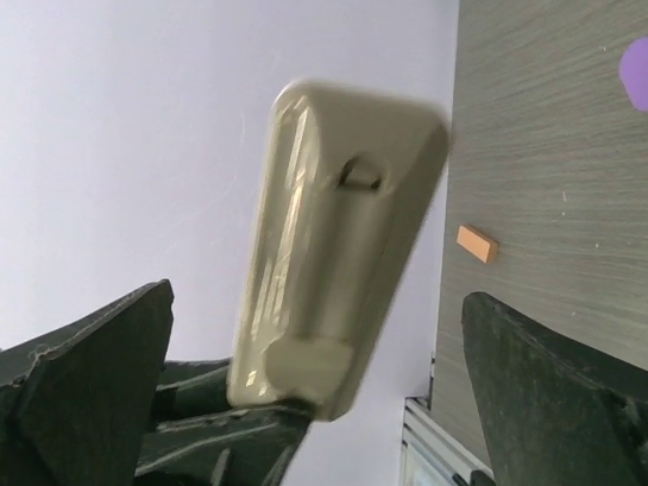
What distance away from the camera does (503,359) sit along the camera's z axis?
114 millimetres

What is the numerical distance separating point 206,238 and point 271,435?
57.6 cm

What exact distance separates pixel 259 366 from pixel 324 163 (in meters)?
0.081

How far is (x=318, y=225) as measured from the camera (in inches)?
5.47

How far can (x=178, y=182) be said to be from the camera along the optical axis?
2.382ft

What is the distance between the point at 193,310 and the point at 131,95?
1.025 ft

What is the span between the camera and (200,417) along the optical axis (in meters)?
0.200

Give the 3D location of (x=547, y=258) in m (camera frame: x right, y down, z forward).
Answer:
(0.239, 0.017, 0.547)

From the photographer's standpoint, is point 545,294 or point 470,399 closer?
point 545,294

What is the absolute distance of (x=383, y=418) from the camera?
85.1cm

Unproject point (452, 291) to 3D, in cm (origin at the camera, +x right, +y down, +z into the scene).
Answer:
(18.3, 7.0, 73.4)

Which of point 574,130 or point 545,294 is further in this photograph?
point 545,294

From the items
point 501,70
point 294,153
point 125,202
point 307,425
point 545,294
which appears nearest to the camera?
point 294,153

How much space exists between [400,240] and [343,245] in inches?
0.67

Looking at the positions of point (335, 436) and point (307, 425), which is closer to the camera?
point (307, 425)

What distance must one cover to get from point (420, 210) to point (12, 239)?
687 mm

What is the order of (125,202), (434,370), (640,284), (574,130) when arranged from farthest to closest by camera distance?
1. (434,370)
2. (125,202)
3. (574,130)
4. (640,284)

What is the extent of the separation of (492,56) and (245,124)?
349 millimetres

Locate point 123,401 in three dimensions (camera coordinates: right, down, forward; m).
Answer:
(-0.045, 0.035, 0.115)

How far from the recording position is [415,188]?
13.9cm

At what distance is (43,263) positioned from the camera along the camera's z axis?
2.255 feet

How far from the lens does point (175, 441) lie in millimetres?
201

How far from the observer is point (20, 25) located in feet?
2.151
